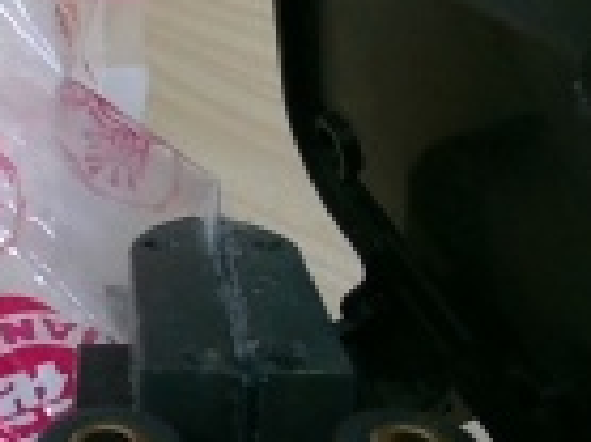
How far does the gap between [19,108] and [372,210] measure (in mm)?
54

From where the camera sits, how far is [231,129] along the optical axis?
0.291m

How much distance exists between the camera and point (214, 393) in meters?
0.080

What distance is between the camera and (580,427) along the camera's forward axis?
0.105 m

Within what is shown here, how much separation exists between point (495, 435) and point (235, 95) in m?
0.211

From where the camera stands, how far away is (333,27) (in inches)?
4.93

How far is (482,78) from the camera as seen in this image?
94mm

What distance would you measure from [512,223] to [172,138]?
202 millimetres

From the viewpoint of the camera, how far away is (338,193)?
0.477ft

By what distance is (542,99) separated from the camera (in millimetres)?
87

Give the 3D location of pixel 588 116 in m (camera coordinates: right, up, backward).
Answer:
(0.023, 0.008, -0.081)

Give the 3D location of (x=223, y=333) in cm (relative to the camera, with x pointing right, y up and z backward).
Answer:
(-0.7, -1.1, -8.6)

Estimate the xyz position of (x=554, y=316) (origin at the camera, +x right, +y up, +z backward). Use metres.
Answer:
(0.026, -0.010, -0.102)

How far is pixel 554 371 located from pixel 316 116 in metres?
0.054

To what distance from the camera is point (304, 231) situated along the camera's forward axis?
0.864 feet

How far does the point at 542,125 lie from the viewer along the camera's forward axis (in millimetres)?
88
